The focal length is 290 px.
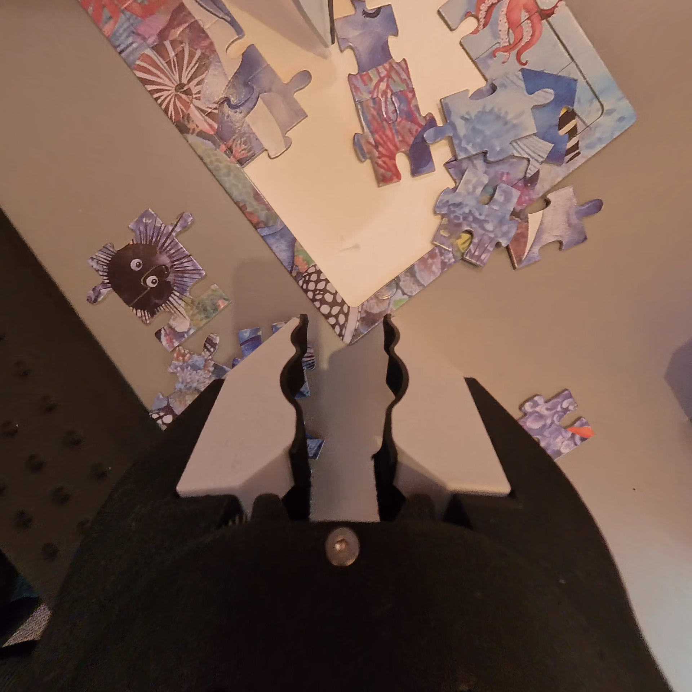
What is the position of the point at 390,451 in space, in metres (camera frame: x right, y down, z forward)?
(0.011, 0.027, 0.075)

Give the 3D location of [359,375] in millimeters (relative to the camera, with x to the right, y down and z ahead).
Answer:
(8, 18, 176)

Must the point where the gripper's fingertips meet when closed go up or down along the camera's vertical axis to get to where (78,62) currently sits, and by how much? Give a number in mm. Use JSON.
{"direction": "up", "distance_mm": 141}

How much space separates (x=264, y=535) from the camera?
0.167 feet

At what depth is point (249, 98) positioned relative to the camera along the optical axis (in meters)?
0.164

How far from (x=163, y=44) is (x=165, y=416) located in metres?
0.208

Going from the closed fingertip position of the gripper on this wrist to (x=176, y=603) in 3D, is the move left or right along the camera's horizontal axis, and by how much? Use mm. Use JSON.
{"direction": "left", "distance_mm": 26}

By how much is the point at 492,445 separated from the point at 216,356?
152 millimetres

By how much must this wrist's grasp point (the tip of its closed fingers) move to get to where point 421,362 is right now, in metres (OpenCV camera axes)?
(0.026, 0.020, -0.051)

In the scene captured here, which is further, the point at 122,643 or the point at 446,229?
the point at 446,229

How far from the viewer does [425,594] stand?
0.044m

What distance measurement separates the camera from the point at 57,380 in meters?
0.152

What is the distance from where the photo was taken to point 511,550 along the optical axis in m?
0.052

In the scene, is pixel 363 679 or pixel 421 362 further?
pixel 421 362

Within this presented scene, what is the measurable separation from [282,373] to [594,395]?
0.196m

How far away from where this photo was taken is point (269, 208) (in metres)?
0.168

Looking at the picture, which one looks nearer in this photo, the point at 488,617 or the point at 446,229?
the point at 488,617

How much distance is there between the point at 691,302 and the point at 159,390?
0.328 m

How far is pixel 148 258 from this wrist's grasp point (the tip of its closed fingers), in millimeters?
121

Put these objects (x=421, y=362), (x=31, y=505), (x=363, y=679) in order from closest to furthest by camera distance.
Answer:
(x=363, y=679) → (x=421, y=362) → (x=31, y=505)

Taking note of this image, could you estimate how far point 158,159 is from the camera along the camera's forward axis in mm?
164

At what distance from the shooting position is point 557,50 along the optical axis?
0.167 metres

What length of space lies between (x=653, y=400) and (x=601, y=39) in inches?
8.50

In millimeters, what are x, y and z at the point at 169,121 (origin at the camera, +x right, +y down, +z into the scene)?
(-99, -126, 163)

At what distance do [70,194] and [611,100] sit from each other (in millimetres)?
316

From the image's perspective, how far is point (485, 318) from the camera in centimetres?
17.6

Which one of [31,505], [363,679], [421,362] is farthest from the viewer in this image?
[31,505]
